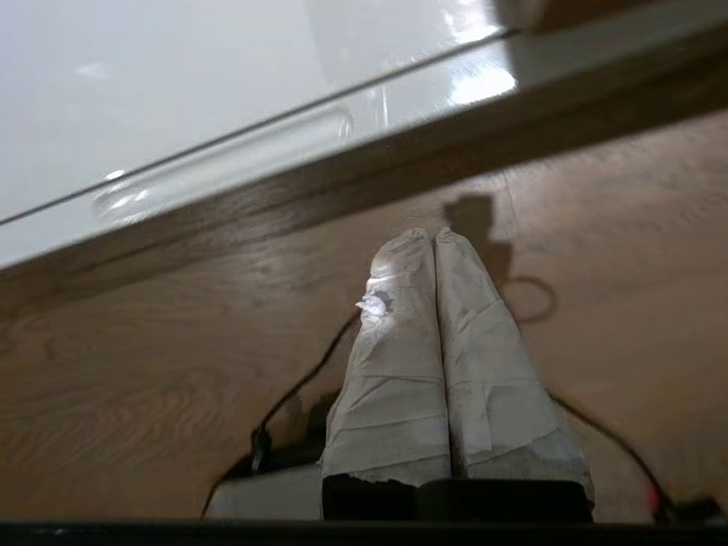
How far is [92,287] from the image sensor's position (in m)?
0.973

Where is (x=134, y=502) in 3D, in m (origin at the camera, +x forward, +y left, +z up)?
(1.069, 0.493, -0.493)

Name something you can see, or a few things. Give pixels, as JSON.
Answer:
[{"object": "drawer strip", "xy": [219, 162]}]

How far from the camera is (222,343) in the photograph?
931 millimetres

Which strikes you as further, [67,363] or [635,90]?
[67,363]

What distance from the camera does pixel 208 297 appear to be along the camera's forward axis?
0.919m

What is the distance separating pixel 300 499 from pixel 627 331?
0.551 meters

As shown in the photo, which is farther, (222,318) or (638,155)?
(222,318)

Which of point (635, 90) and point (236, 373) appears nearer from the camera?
point (635, 90)

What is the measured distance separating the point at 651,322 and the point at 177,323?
32.64 inches

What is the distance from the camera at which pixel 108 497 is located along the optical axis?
108.3 centimetres

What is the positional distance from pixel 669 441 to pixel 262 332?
2.360 ft

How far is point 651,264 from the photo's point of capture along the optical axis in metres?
0.726

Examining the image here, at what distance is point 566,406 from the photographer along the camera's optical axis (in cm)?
78.2

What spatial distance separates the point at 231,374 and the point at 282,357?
0.112 meters

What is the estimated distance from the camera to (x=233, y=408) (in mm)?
957

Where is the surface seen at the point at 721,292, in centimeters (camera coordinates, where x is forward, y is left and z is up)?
(70.9, -53.9, -2.9)

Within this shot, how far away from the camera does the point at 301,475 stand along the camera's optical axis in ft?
2.106
